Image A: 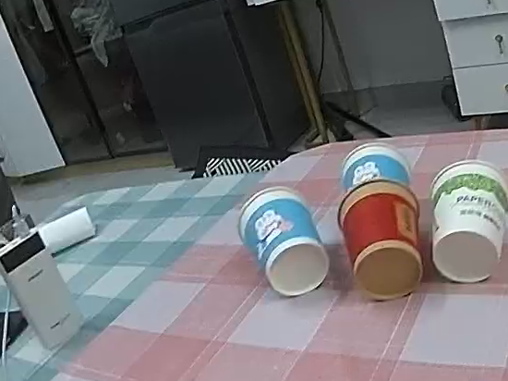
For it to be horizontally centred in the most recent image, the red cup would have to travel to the left.
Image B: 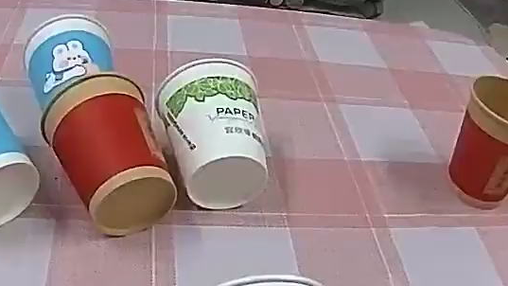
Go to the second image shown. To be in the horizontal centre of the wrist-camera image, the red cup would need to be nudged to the right.
